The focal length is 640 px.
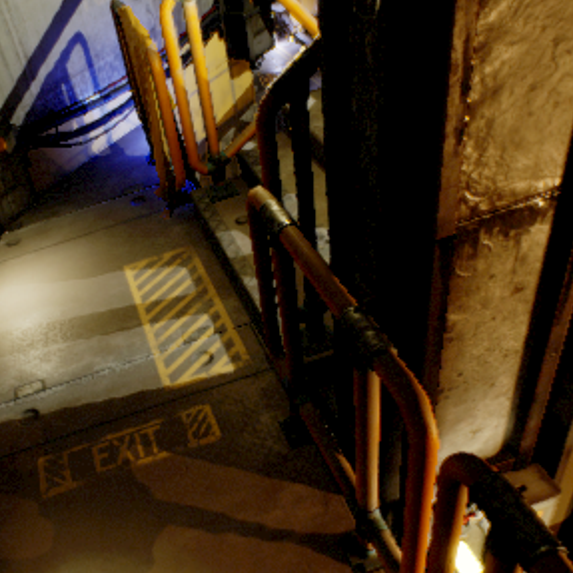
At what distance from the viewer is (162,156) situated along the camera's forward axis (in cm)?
476

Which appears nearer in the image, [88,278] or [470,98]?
[470,98]

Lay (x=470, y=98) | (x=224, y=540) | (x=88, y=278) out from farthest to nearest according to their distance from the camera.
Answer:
(x=88, y=278)
(x=224, y=540)
(x=470, y=98)

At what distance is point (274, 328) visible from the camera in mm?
3246

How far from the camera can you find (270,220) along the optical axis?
98.1 inches

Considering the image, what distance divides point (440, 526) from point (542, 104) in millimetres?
1199

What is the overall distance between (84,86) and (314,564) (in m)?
4.63

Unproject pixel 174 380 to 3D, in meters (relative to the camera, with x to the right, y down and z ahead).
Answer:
(-0.68, 0.56, 3.69)

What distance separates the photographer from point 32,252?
4839mm

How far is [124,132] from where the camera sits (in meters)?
6.29

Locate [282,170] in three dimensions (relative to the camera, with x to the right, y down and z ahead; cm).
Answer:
(-7, -77, 444)

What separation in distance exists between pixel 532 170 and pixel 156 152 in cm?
322

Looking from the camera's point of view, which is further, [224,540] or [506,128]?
[224,540]

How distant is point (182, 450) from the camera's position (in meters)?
3.30

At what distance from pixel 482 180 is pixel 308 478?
1721mm

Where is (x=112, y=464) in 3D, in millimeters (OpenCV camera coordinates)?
(-935, 951, 3252)

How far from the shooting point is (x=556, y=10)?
5.90ft

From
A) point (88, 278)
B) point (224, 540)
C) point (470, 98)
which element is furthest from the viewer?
point (88, 278)

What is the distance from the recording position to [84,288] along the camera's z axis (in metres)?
4.43

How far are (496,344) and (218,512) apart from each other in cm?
146

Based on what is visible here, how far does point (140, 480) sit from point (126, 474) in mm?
90

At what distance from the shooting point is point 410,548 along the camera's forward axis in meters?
2.16
